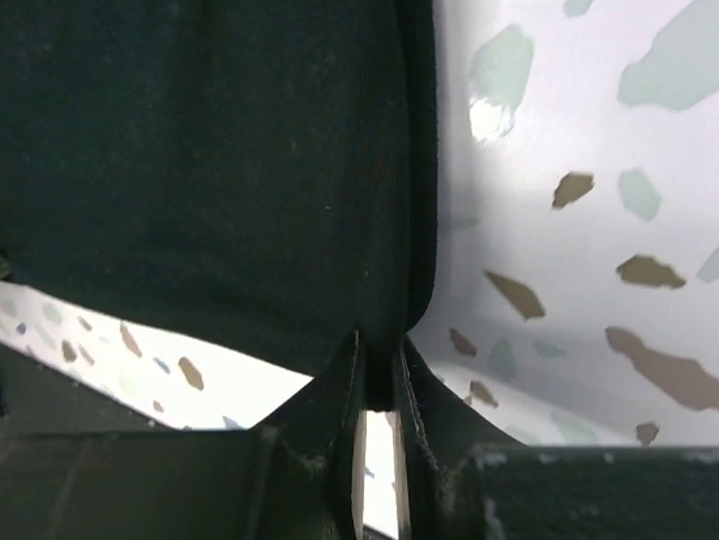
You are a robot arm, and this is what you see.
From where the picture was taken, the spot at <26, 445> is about 3.4 cm away.
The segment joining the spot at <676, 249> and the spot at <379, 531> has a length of 17.1 cm.
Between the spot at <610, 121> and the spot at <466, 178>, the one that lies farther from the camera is the spot at <466, 178>.
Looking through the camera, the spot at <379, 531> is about 21.5 cm away.
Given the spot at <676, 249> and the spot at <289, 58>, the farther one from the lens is the spot at <289, 58>.
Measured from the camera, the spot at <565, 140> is 10.6 cm away.
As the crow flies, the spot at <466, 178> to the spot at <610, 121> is 3.4 cm.
